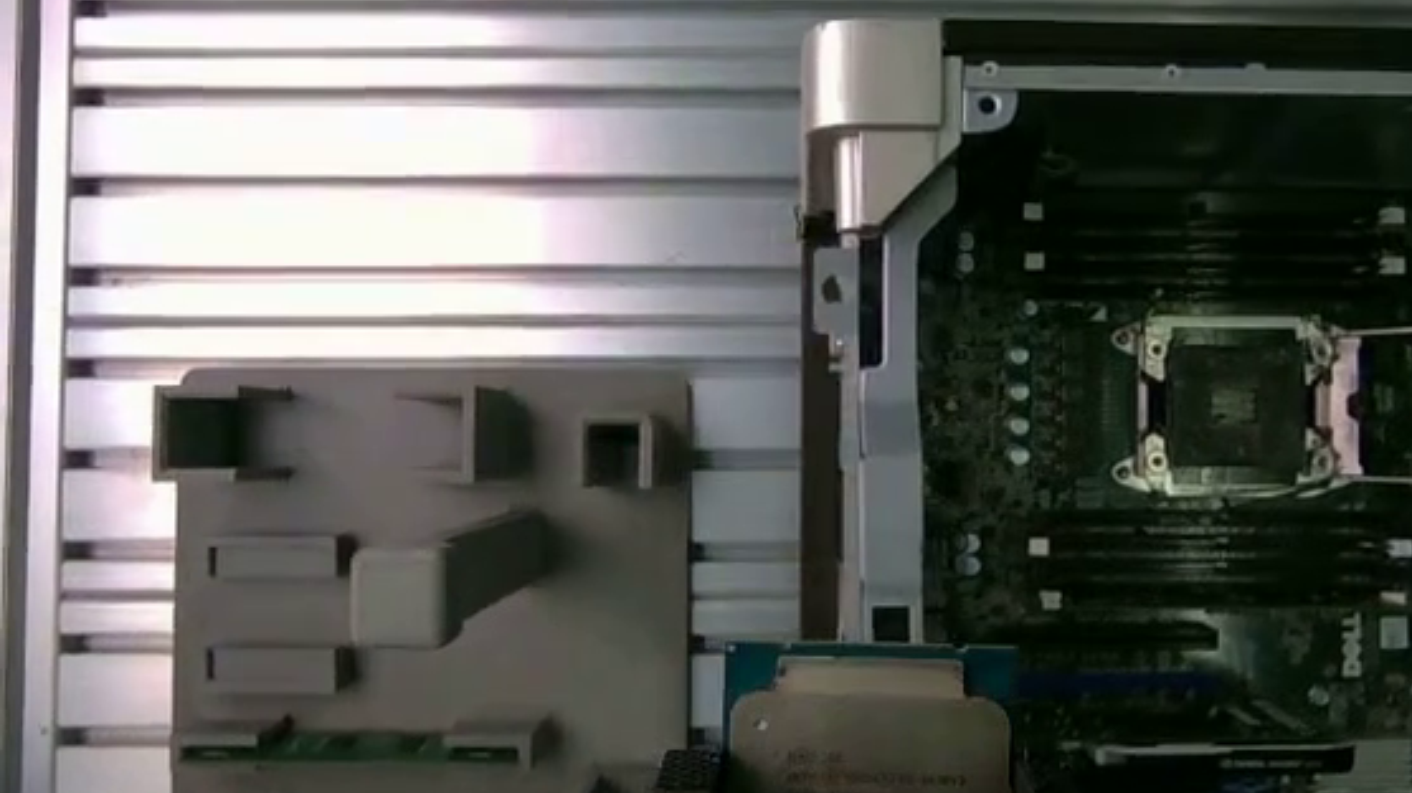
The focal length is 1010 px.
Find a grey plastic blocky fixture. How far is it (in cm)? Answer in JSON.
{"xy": [432, 644], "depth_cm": 28.9}
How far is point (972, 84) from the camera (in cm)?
27.2
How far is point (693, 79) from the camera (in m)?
0.444
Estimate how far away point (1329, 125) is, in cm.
30.9
